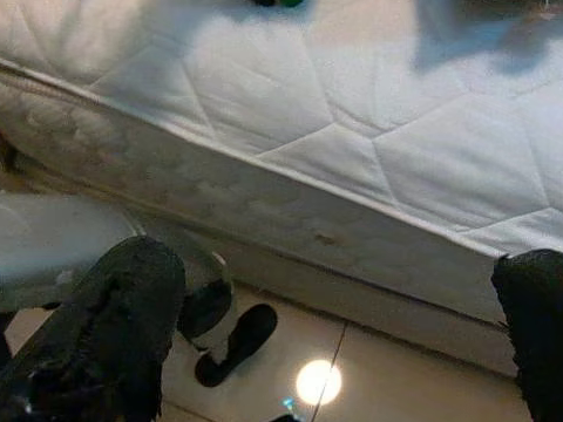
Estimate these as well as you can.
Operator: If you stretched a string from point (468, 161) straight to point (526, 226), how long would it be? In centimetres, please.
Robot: 7.4
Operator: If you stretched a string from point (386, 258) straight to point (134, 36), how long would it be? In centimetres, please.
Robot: 33.3
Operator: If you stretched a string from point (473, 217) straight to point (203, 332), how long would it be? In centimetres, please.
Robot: 39.2
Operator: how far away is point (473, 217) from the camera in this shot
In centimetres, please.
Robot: 38.9
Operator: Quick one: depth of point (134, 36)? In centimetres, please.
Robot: 42.9
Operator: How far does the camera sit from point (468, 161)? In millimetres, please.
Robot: 363
